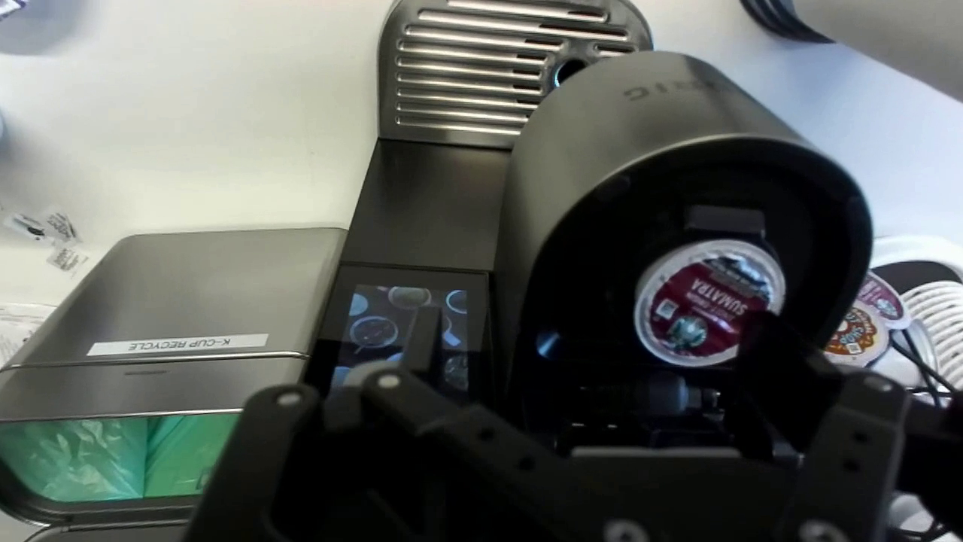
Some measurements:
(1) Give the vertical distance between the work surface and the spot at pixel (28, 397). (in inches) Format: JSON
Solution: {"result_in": 7.6}
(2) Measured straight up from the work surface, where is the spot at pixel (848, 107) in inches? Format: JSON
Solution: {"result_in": 0.0}
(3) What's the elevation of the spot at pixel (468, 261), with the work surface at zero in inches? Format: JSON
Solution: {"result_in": 7.7}
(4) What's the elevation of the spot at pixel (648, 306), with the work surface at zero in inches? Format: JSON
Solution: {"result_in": 11.9}
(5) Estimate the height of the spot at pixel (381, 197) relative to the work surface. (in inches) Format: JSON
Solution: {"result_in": 5.1}
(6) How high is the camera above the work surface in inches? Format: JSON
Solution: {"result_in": 17.3}
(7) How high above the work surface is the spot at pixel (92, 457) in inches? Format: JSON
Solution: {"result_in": 7.1}
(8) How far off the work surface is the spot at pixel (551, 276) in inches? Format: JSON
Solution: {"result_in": 11.5}
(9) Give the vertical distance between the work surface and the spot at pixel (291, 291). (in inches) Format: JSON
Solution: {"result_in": 3.8}
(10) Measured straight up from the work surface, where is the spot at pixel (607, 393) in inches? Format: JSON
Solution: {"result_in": 11.6}
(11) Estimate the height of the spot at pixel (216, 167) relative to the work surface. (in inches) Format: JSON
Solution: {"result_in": 0.0}
